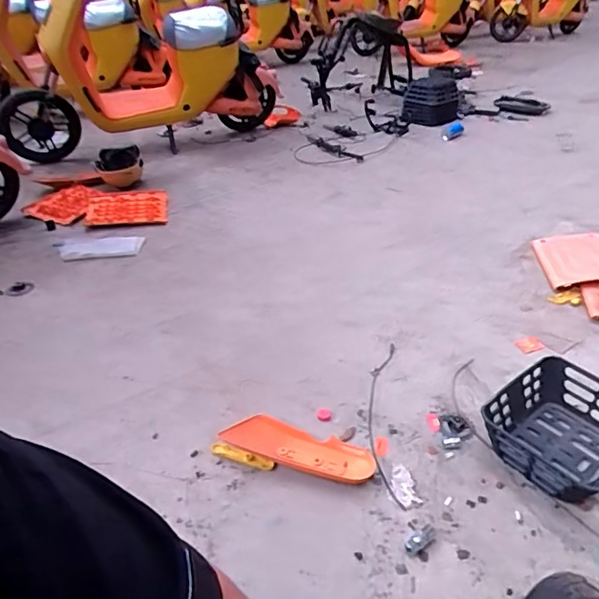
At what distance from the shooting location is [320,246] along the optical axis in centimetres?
209.6

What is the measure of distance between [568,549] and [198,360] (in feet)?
3.27

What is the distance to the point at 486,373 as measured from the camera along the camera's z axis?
1462mm

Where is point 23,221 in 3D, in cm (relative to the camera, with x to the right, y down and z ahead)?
(-118.1, -33.2, 216.9)

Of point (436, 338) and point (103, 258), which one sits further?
point (103, 258)

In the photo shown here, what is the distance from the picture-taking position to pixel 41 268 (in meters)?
1.91

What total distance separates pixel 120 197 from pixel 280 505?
1.65 m

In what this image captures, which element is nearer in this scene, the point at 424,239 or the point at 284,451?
the point at 284,451

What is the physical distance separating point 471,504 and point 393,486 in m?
0.17

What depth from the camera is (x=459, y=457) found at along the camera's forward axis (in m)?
1.20

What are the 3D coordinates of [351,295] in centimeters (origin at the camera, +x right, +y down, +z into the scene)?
(18.1, -1.5, 177.1)

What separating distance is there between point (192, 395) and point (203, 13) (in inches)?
77.80

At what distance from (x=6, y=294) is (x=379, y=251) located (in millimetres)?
1377

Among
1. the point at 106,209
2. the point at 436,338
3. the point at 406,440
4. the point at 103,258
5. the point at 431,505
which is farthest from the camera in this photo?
the point at 106,209

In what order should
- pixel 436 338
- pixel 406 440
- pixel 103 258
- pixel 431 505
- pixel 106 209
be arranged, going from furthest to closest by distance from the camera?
pixel 106 209 > pixel 103 258 > pixel 436 338 > pixel 406 440 > pixel 431 505

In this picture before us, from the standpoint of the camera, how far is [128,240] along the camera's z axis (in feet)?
6.68

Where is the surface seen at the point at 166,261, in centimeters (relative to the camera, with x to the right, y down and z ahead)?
(-51.3, -14.5, 195.2)

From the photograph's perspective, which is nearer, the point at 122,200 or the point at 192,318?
the point at 192,318

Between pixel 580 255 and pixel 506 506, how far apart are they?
1.23 metres

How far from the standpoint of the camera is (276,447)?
118.6cm

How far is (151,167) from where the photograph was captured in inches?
106.92

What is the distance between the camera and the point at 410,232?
2.20 metres

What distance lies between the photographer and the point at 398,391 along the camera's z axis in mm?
1393
